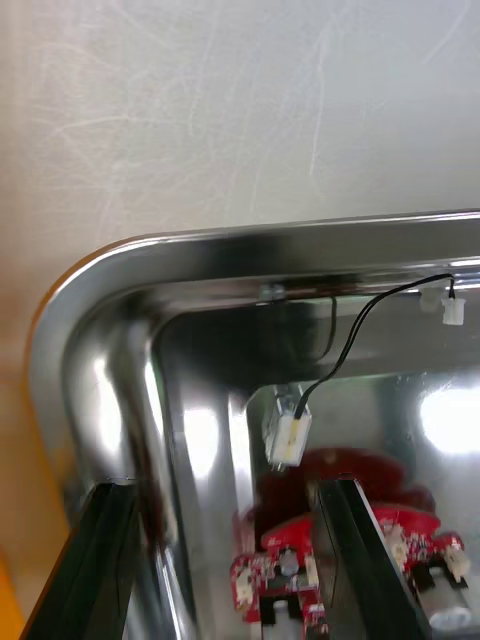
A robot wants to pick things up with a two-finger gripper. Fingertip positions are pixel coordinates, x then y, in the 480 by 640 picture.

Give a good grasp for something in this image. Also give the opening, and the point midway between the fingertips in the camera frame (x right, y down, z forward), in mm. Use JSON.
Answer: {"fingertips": [[237, 420], [332, 426]], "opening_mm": 34, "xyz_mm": [19, 40, 139]}

